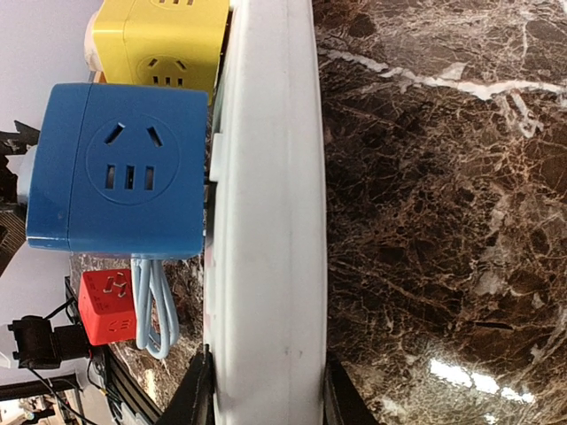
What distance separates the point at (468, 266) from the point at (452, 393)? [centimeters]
6.2cm
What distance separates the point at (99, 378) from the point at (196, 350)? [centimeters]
34.2cm
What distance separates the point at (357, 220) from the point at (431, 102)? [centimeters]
6.8cm
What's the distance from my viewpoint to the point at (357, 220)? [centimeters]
14.6cm
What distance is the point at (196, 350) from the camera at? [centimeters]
23.3cm
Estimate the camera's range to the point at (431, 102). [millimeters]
122mm
